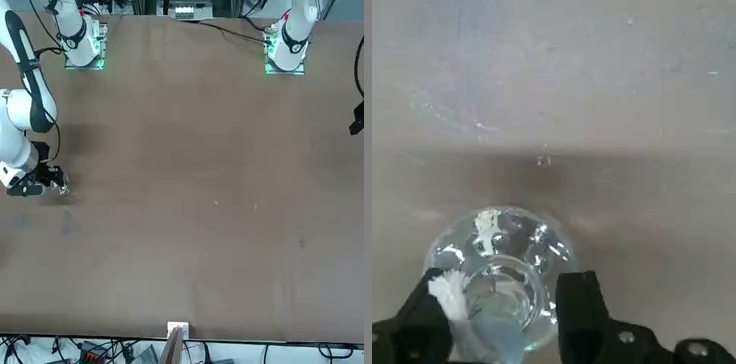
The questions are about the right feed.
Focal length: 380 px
(1) What distance is the surface at [672, 18] from the camera at?
A: 21.0 cm
B: 31.7 cm
Solution: A
(2) What's the camera depth reading for the surface at [709, 237]?
A: 47.6 cm
B: 23.3 cm
C: 11.4 cm
Solution: B
(3) The surface at [374, 214]: less than 10 cm from camera?
A: No
B: Yes
Solution: A
